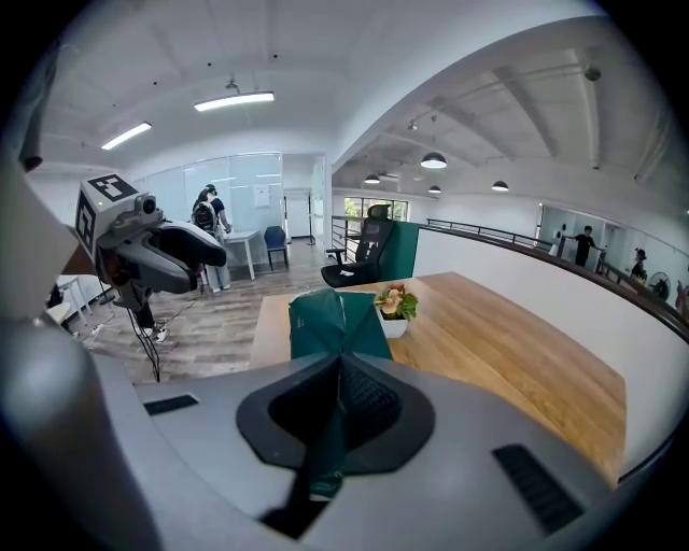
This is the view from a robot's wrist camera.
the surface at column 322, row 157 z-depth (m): 3.18
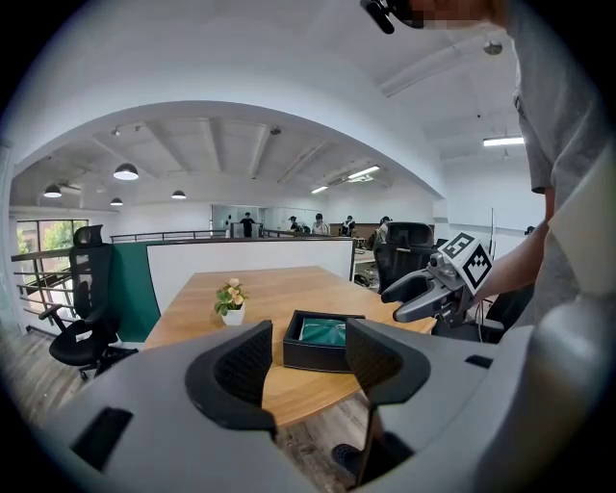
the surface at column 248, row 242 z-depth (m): 1.06
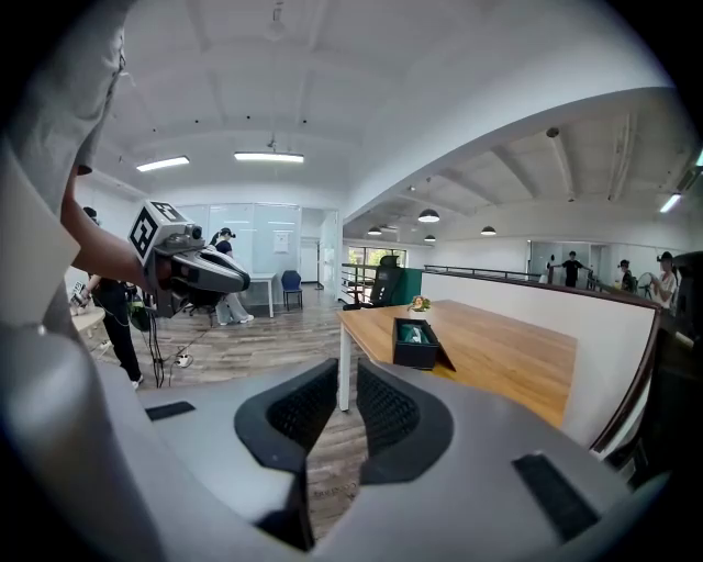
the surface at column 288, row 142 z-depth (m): 2.73
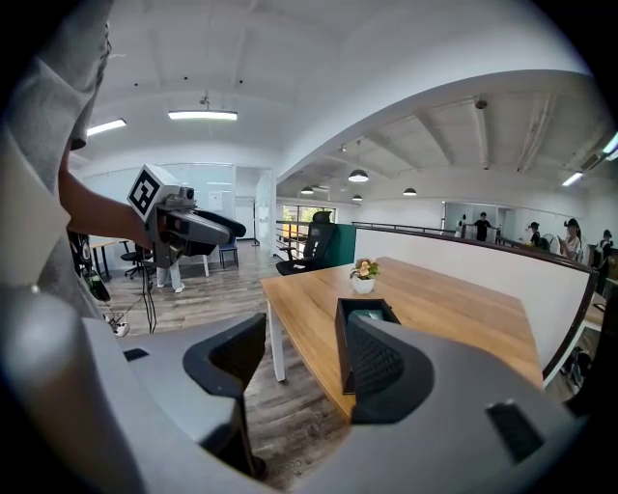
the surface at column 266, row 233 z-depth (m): 4.17
